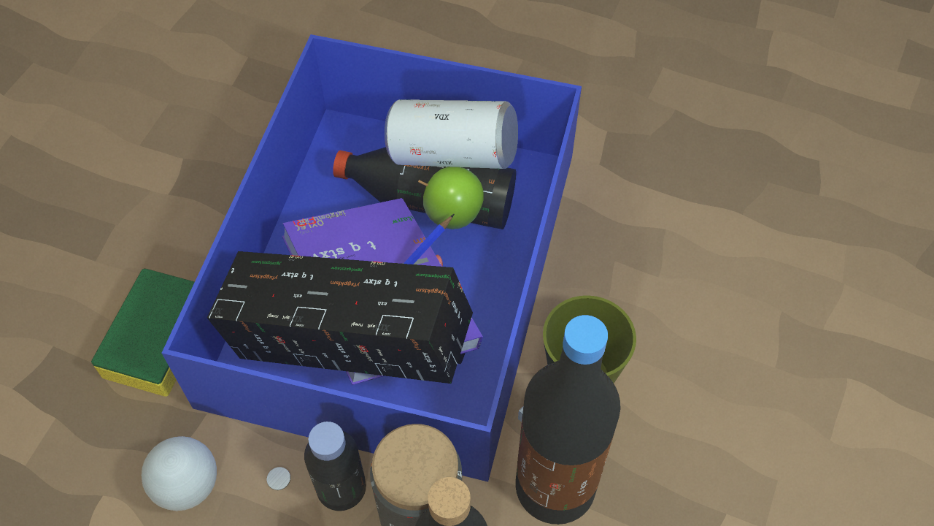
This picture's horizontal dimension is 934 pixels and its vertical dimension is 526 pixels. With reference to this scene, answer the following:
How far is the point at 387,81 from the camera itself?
1135 millimetres

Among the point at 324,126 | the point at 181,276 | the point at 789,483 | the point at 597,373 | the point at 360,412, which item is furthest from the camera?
the point at 324,126

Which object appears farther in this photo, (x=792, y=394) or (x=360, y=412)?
(x=792, y=394)

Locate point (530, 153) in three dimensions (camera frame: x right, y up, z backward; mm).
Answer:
(73, 126, -1170)

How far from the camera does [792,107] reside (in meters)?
1.208

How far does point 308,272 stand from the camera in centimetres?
90.4

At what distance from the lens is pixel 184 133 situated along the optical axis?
1.190 m

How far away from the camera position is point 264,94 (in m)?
1.222

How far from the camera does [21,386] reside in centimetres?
101.9

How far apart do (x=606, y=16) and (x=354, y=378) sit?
2.031 feet

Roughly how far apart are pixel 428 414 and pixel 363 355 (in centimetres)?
7.6

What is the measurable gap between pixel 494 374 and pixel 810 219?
1.308 ft

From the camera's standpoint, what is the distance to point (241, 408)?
0.969 meters

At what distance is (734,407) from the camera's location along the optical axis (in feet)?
3.296

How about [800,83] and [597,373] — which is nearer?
[597,373]

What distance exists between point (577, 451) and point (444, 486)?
123mm

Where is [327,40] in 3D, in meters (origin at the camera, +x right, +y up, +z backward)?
(-0.151, 0.241, -1.104)
